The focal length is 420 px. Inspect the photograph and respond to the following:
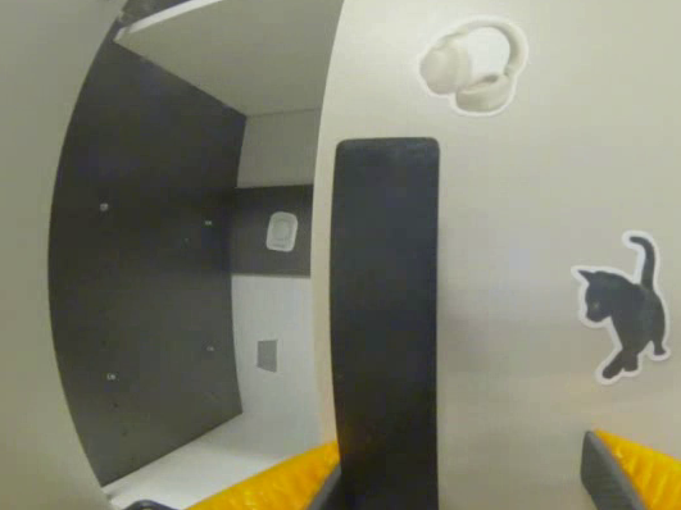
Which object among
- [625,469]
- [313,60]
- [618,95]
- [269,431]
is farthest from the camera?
[269,431]

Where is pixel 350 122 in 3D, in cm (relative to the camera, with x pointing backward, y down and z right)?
(-14.9, -5.7, 0.1)

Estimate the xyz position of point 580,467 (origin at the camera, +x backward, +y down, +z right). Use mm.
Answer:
(-116, 93, 84)

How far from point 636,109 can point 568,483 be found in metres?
0.168

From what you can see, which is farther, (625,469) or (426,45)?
(426,45)

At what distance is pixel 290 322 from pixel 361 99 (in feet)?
1.355

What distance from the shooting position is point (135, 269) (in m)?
0.363

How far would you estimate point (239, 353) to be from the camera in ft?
1.749

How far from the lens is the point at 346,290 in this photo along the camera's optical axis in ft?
0.384

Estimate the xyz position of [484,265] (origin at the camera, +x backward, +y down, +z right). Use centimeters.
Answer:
(-13.1, 0.4, 4.8)

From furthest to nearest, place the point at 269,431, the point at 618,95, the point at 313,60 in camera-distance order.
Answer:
1. the point at 269,431
2. the point at 313,60
3. the point at 618,95

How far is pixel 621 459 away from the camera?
0.304 ft

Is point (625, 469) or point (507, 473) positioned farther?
point (507, 473)

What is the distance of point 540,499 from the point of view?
0.119 metres

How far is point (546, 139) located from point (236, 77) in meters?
0.379

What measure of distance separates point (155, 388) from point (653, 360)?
0.420 metres

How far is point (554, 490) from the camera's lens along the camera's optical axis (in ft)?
0.386

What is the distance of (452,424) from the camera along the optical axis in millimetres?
132

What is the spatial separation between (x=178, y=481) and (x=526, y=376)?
1.232ft

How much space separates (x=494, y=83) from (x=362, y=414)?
0.448 feet

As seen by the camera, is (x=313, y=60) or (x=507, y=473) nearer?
(x=507, y=473)

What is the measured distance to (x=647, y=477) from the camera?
0.078m

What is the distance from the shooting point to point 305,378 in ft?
1.689
